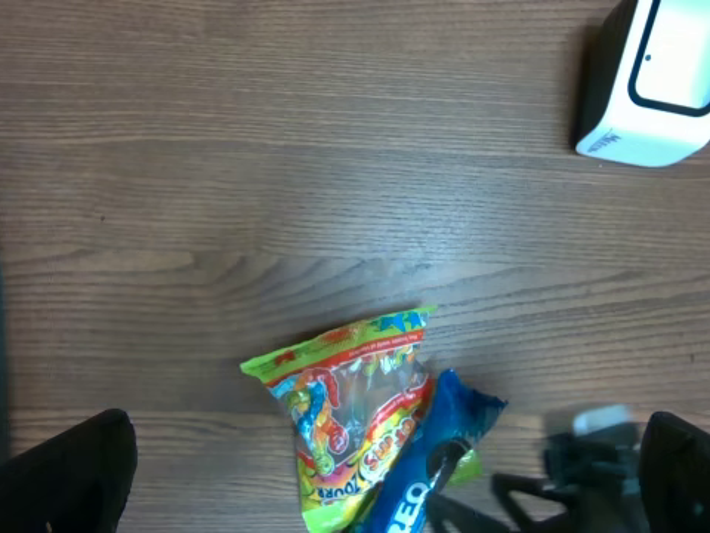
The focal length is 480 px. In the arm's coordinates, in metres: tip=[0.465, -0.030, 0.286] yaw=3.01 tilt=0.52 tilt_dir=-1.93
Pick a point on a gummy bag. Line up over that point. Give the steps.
Gummy bag: at (348, 415)
Spot straight below the gripper: (334, 332)
Error right in the picture ≈ 0.009 m
Error up in the picture ≈ -0.056 m
Picture right, in the arm's axes = (cos(yaw), sin(yaw)) = (cos(3.01), sin(3.01)) = (-0.991, 0.131)
Picture up, in the arm's axes = (-sin(yaw), cos(yaw)) = (-0.131, -0.991)
Move = error right · picture right + error up · picture up = 0.009 · (-0.991, 0.131) + (-0.056) · (-0.131, -0.991) = (-0.002, 0.057) m
Target = tip + move = (0.465, -0.030) + (-0.002, 0.057) = (0.463, 0.027) m
Distance to move = √((-0.002)² + 0.057²) = 0.057 m
Lined up before the move (within 0.02 m)? 0.057 ≥ 0.02, so no
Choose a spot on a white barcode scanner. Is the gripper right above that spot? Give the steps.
White barcode scanner: at (660, 74)
Spot straight below the gripper: (334, 332)
Error right in the picture ≈ 0.229 m
Error up in the picture ≈ 0.187 m
Picture right, in the arm's axes = (cos(yaw), sin(yaw)) = (cos(3.01), sin(3.01)) = (-0.991, 0.131)
Picture up, in the arm's axes = (-sin(yaw), cos(yaw)) = (-0.131, -0.991)
Move = error right · picture right + error up · picture up = 0.229 · (-0.991, 0.131) + 0.187 · (-0.131, -0.991) = (-0.251, -0.155) m
Target = tip + move = (0.465, -0.030) + (-0.251, -0.155) = (0.214, -0.185) m
Distance to move = √((-0.251)² + (-0.155)²) = 0.295 m
Lined up (within 0.02 m)? 0.295 ≥ 0.02, so no
